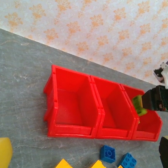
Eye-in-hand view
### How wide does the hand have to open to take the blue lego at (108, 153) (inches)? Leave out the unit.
1.6

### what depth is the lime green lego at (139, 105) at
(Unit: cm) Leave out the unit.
47.1

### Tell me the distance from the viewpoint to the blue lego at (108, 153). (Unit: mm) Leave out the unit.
377

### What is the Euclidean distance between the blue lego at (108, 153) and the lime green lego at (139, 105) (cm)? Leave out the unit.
18.4

